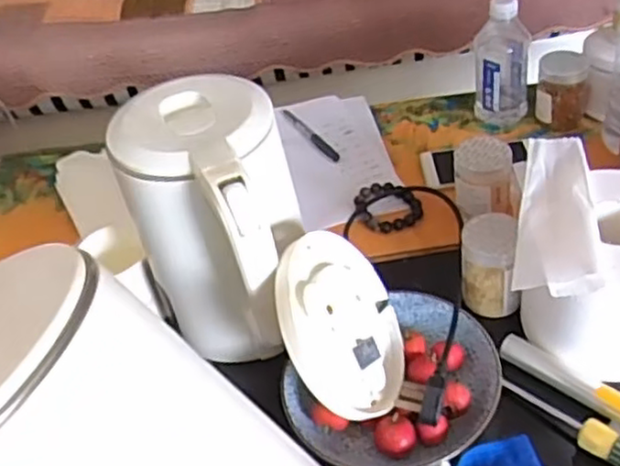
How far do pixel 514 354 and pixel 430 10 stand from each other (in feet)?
2.952

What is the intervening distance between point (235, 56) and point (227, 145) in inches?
34.17

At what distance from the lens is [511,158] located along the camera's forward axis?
674mm

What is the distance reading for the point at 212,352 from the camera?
640 mm

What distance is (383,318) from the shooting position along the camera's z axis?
0.584 metres

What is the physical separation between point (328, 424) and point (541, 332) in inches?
7.67

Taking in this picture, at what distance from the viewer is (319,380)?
48.9 centimetres

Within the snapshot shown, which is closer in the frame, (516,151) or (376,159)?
(516,151)

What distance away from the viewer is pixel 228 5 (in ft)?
4.455

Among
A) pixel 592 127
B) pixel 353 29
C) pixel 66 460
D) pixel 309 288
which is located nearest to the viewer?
pixel 66 460

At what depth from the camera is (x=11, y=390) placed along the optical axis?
0.219 meters

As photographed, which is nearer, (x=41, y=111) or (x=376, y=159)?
(x=376, y=159)

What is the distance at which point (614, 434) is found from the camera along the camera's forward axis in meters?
0.505

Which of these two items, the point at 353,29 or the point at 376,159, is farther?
the point at 353,29

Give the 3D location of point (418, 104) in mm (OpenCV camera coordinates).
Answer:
(141, -167, 896)

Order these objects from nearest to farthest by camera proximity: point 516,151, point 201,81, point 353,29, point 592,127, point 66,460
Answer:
point 66,460 < point 201,81 < point 516,151 < point 592,127 < point 353,29

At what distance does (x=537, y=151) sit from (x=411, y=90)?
0.811 metres

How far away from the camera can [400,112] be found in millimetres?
885

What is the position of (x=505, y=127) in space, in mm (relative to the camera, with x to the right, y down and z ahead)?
(236, -127, 823)

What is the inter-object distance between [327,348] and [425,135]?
16.38 inches

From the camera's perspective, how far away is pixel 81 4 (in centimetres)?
139.2

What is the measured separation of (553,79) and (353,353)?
45.0 cm

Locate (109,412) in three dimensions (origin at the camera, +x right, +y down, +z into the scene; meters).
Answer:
(-0.070, 0.063, 0.260)
